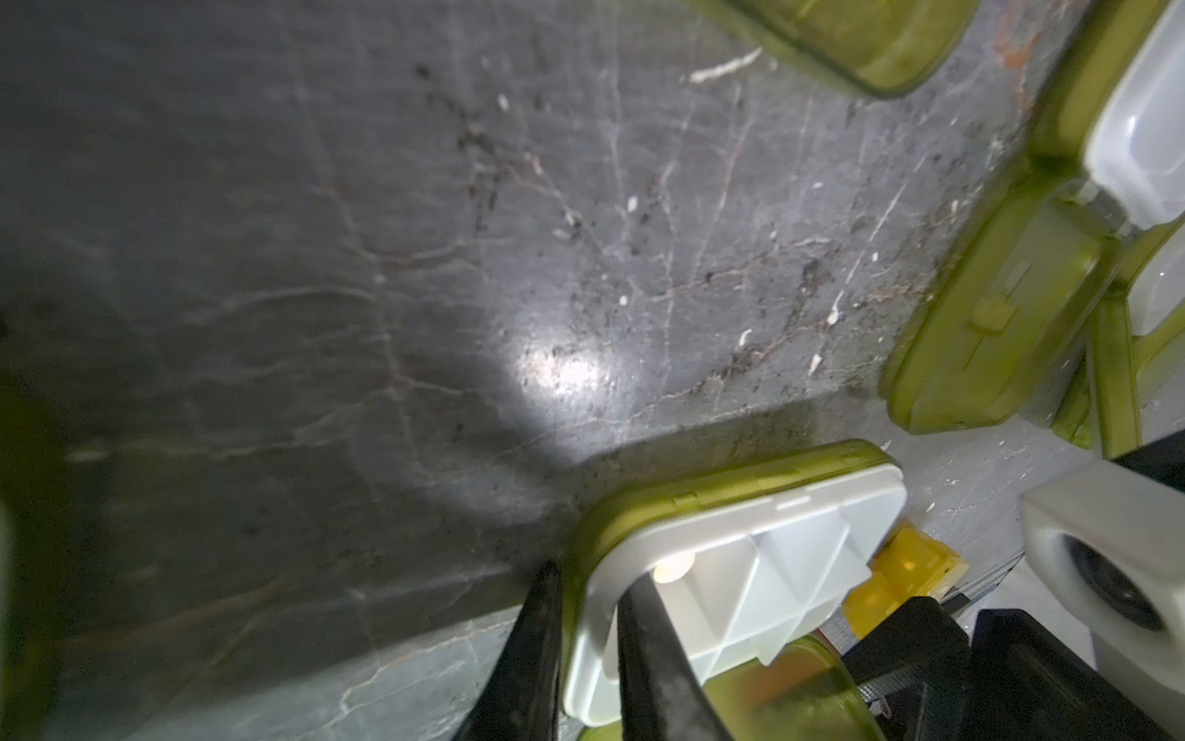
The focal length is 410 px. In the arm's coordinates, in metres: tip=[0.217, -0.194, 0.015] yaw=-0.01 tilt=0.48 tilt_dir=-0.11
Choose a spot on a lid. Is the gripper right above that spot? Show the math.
Lid: at (755, 541)
Spot straight below the gripper: (591, 589)
Offset right in the image ≈ 0.035 m
Offset up in the image ≈ 0.009 m
Image right, in the arm's axes = (cos(yaw), sin(yaw)) = (cos(-0.01), sin(-0.01)) = (1.000, -0.010)
Image up, in the arm's axes = (-sin(yaw), cos(yaw)) = (0.010, 1.000)
Move = offset right · image right + offset up · image up = 0.035 · (1.000, -0.010) + 0.009 · (0.010, 1.000) = (0.035, 0.009) m
New position = tip + move = (0.217, -0.194) + (0.035, 0.009) = (0.252, -0.185) m
Length of the move = √(0.035² + 0.009²) = 0.036 m
Lined up (within 0.02 m)? 0.036 ≥ 0.02, so no
